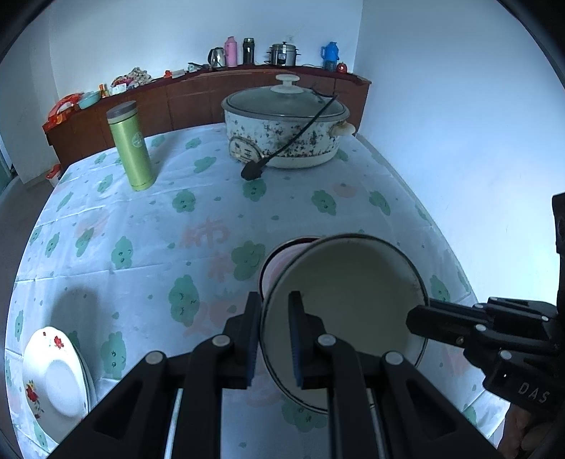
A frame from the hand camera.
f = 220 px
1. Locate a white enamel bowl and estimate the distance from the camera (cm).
(346, 314), 13.7 centimeters
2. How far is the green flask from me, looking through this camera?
Depth: 31.7 centimeters.
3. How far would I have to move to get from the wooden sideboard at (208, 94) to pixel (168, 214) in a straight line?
About 186.3 centimeters.
